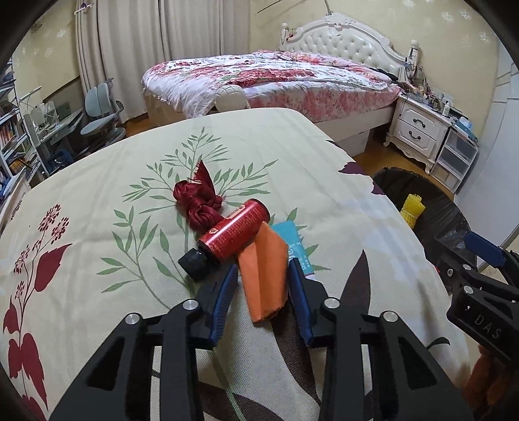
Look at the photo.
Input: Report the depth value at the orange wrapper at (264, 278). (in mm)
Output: 110 millimetres
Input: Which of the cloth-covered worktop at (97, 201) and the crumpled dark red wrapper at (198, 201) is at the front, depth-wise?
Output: The crumpled dark red wrapper
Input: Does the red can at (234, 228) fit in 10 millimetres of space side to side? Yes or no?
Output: No
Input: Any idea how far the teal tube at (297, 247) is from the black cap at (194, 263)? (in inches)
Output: 2.7 inches
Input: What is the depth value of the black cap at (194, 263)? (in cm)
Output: 11.4 centimetres
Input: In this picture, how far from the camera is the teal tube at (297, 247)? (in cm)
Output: 13.7 centimetres
